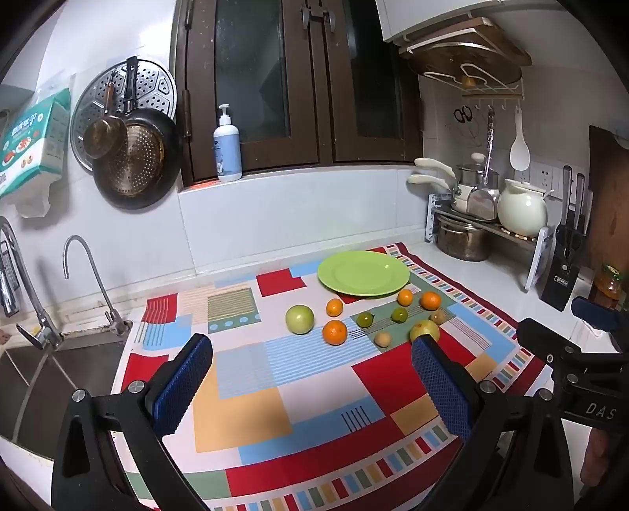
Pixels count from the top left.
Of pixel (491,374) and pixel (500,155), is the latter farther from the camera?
yep
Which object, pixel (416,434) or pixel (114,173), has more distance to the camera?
pixel (114,173)
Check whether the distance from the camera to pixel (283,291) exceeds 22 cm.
yep
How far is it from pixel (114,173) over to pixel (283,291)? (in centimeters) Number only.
46.9
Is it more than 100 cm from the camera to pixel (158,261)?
nope
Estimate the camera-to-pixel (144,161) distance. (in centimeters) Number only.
36.9
